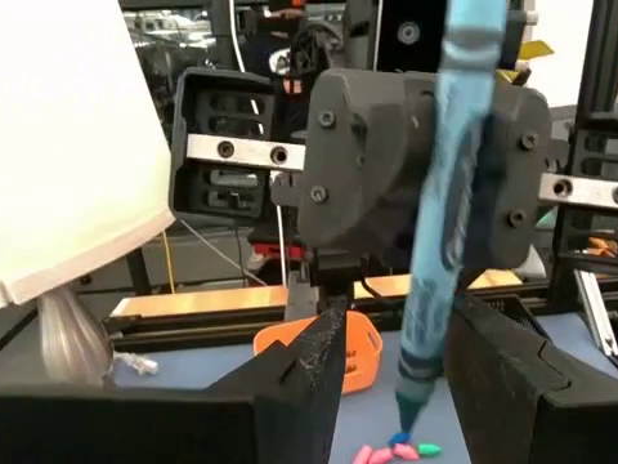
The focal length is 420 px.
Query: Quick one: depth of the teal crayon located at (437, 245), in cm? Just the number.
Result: 7.9
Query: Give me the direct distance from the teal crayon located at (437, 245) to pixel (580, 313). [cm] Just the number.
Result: 68.8
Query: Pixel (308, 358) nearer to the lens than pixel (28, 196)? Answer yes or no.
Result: Yes.
